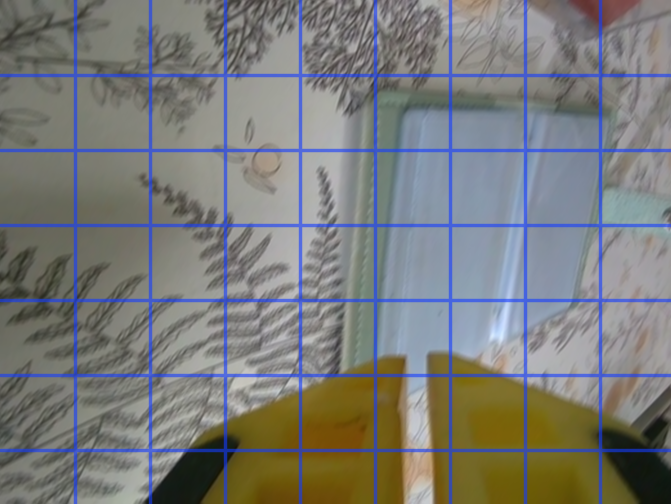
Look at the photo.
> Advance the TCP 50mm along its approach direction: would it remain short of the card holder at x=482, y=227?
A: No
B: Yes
B
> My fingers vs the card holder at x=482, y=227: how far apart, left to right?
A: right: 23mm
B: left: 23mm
A
